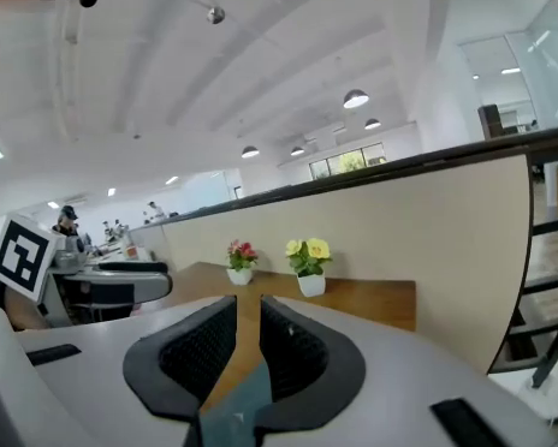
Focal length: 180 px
1. Depth ordering question: the surface at <300, 326> in front of the surface at <385, 133> relative to the camera? Answer yes or no.
Yes
2. the surface at <221, 105> further from lens than the surface at <201, 164>
Answer yes or no.
No
3. Pick the nearer of the surface at <325, 91> and the surface at <251, 84>.
The surface at <251, 84>
